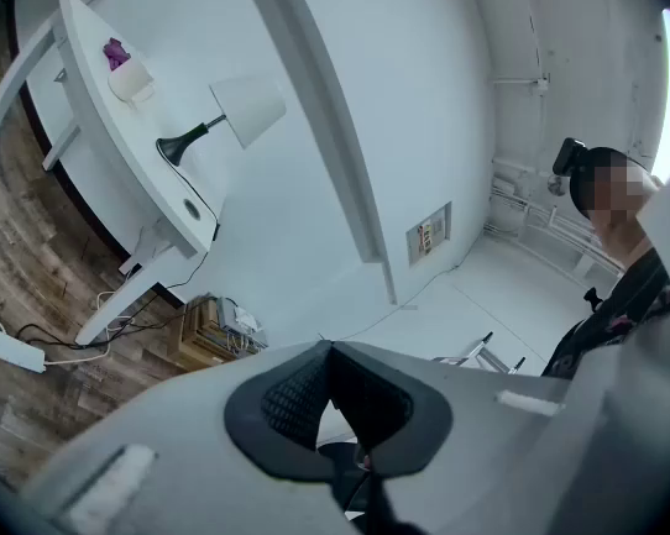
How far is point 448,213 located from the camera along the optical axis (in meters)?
1.41

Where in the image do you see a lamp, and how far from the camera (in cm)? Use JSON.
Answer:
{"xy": [235, 115], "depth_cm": 34.0}

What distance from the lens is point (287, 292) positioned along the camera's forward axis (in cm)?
130.1

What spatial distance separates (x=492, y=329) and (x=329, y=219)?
1.67m

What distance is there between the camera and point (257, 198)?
2.896 ft

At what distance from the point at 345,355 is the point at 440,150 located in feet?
4.79

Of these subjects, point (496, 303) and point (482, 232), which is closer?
point (496, 303)

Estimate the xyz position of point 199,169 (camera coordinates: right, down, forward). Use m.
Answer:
(-0.515, -0.362, 0.556)

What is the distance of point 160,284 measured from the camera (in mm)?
867

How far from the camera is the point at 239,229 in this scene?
0.93 meters

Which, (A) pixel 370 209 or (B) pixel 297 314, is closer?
(A) pixel 370 209

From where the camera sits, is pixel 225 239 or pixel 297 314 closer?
pixel 225 239

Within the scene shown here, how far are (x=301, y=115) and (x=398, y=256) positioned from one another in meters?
1.12

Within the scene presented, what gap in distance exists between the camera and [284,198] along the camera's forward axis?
3.101ft

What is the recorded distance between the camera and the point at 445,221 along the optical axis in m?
1.47

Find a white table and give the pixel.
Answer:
(99,124)

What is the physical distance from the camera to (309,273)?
130.2 centimetres

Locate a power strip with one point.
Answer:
(10, 350)

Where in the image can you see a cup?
(135, 82)

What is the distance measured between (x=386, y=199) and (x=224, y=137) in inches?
36.42

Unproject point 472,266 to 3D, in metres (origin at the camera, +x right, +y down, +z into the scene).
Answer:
(1.474, 0.012, 1.752)
